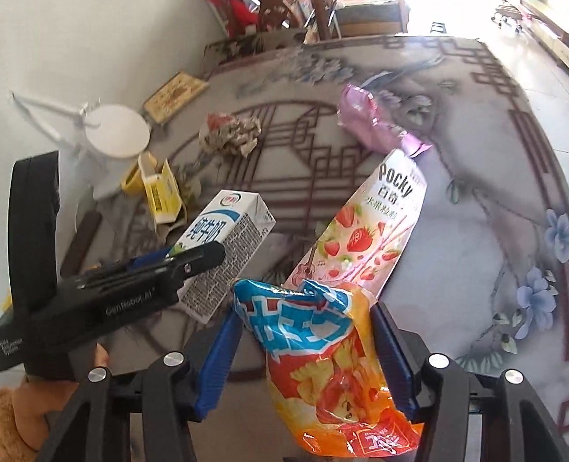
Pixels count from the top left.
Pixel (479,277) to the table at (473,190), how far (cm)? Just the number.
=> 10.4
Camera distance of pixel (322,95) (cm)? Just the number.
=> 41.4
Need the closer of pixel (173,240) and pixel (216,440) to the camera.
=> pixel (216,440)
